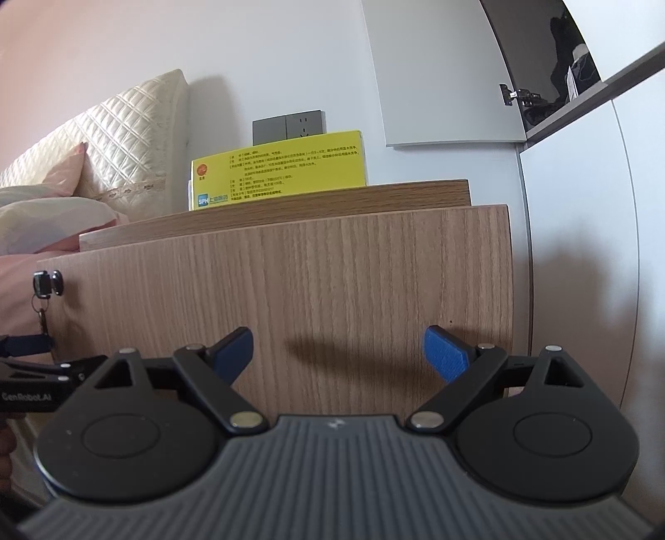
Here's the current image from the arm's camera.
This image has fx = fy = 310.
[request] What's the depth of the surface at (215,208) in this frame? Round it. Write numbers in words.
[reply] Twenty-four centimetres.
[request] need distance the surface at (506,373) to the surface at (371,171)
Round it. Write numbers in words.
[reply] Sixty-five centimetres.
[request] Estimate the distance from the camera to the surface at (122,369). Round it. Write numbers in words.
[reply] Seven centimetres.
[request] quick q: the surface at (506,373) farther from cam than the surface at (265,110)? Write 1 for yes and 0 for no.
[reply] 0
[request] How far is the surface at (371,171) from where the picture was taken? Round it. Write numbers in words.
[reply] Sixty-nine centimetres.
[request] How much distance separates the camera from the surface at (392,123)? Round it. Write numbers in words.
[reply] Sixty-six centimetres.
